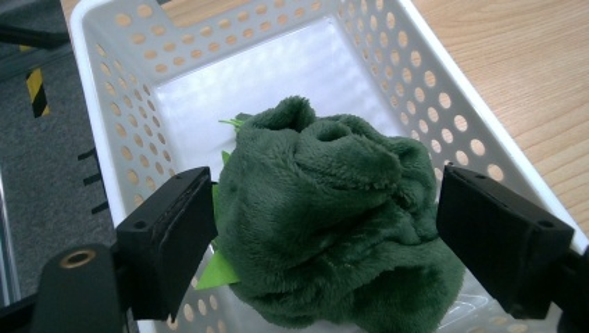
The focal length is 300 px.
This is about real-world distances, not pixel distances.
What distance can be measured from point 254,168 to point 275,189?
0.015 meters

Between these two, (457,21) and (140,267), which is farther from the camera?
(457,21)

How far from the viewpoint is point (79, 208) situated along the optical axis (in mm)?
842

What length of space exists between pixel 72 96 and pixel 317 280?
1118 mm

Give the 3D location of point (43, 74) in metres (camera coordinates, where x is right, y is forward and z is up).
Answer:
(-0.818, 0.975, 0.302)

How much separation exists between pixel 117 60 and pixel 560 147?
0.300m

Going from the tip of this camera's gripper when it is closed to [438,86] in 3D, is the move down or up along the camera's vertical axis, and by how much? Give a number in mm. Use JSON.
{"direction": "up", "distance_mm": 48}

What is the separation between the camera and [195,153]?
0.716 ft

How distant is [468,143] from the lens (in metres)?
0.149

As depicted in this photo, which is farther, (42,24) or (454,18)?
(42,24)

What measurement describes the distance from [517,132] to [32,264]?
3.570ft

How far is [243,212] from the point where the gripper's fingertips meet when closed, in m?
0.031

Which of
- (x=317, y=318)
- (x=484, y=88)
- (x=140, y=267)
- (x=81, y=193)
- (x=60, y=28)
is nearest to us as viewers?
(x=140, y=267)

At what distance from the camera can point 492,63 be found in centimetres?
22.5

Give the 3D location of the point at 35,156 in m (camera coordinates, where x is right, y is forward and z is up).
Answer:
(-0.779, 0.898, 0.032)

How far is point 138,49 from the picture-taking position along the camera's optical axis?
202 mm

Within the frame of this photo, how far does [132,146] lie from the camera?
164mm

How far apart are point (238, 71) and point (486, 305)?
0.230 m

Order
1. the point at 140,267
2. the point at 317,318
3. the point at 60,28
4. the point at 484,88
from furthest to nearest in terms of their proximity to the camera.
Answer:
1. the point at 60,28
2. the point at 484,88
3. the point at 317,318
4. the point at 140,267

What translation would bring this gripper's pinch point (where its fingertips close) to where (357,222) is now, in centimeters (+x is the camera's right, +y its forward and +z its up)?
(1.7, 1.2, -1.6)

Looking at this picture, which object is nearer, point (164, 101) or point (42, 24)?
point (164, 101)

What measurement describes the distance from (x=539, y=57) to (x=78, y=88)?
3.768ft

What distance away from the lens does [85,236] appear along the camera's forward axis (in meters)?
0.819

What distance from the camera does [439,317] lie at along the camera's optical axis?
13.7 cm

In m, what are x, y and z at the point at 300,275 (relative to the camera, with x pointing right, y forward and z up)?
(0.002, 0.127, -0.046)

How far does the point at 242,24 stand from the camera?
21.9 cm

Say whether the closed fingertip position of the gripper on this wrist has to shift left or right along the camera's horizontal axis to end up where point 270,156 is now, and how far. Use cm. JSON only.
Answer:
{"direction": "left", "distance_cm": 1.9}
